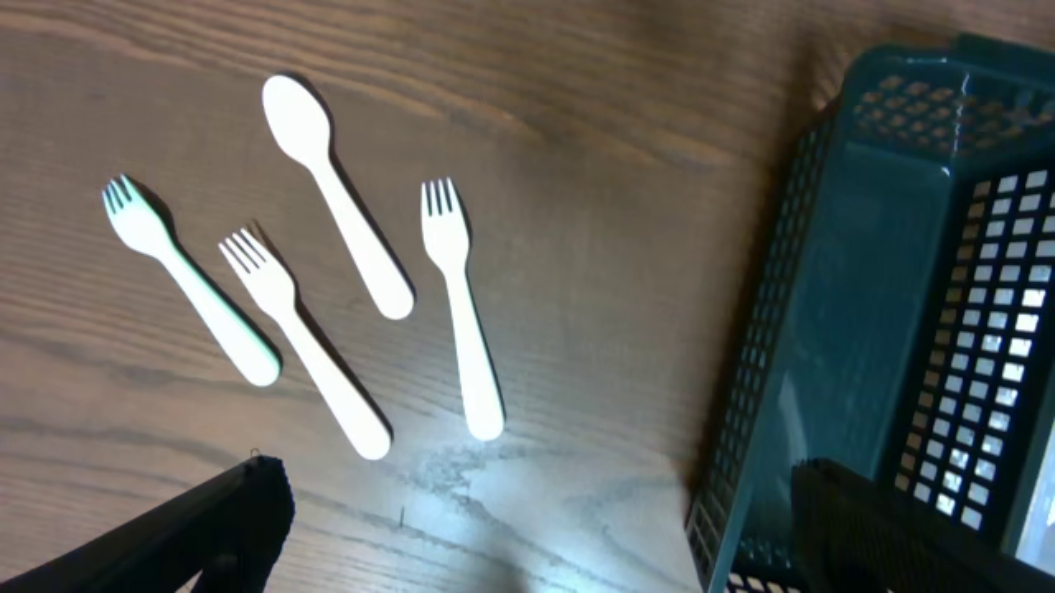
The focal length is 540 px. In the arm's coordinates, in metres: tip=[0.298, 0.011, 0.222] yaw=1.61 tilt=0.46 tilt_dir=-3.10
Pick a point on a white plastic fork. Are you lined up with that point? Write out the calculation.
White plastic fork: at (261, 272)
Going straight down, the gripper lands at: (530, 352)
Gap right in the image: about -0.166 m
Gap up in the image: about 0.049 m
Image right, in the arm's axes = (cos(yaw), sin(yaw)) = (cos(1.61), sin(1.61)) = (-0.039, 0.999)
Image up, in the arm's axes = (-sin(yaw), cos(yaw)) = (-0.999, -0.039)
Move = gap right * image right + gap up * image up = -0.166 * (-0.039, 0.999) + 0.049 * (-0.999, -0.039) = (-0.042, -0.168) m
New position = tip + move = (0.298, 0.011) + (-0.042, -0.168) = (0.256, -0.157) m
Distance to move = sqrt((-0.042)^2 + (-0.168)^2) = 0.173 m
Lined up (within 0.02 m)? 0.173 >= 0.02, so no
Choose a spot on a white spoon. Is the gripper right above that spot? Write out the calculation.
White spoon: at (294, 112)
Going straight down, the gripper lands at: (530, 352)
Gap right in the image: about -0.142 m
Gap up in the image: about 0.145 m
Image right, in the arm's axes = (cos(yaw), sin(yaw)) = (cos(1.61), sin(1.61)) = (-0.039, 0.999)
Image up, in the arm's axes = (-sin(yaw), cos(yaw)) = (-0.999, -0.039)
Move = gap right * image right + gap up * image up = -0.142 * (-0.039, 0.999) + 0.145 * (-0.999, -0.039) = (-0.139, -0.148) m
New position = tip + move = (0.298, 0.011) + (-0.139, -0.148) = (0.159, -0.137) m
Distance to move = sqrt((-0.139)^2 + (-0.148)^2) = 0.203 m
Lined up (within 0.02 m)? 0.203 >= 0.02, so no
